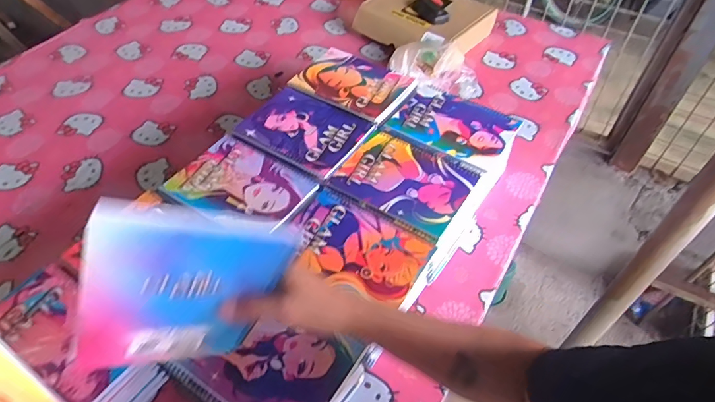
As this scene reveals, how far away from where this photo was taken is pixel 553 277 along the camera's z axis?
1.910 m

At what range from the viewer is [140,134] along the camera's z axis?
3.140ft

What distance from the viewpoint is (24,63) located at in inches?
44.59

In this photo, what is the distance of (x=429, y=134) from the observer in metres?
0.804

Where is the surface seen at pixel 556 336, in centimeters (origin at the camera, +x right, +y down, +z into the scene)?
(72.0, 49.1, 167.0)

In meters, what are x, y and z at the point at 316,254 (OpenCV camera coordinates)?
(-0.056, 0.074, 0.635)

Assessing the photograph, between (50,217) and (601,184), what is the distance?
60.77 inches

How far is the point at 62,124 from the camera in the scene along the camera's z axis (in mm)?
982

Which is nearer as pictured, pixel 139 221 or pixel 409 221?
pixel 139 221

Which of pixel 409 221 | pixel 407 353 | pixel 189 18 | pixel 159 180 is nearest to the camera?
pixel 407 353

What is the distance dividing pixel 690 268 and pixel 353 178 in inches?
62.14

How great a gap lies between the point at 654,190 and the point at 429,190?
1195mm

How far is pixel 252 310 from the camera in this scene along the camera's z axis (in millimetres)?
400

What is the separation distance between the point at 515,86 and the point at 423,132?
1.362 feet

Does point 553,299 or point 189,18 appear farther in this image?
point 553,299

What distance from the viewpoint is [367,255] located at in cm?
63.5

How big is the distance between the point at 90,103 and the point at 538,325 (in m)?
1.565

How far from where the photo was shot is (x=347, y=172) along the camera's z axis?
0.739m

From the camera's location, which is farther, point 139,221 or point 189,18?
point 189,18

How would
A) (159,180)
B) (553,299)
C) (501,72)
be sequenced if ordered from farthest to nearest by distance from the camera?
(553,299) > (501,72) > (159,180)

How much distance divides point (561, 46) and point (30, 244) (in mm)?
1286

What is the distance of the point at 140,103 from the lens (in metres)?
1.024

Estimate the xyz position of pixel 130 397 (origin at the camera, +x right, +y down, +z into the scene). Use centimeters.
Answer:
(-28.2, 24.4, 57.3)
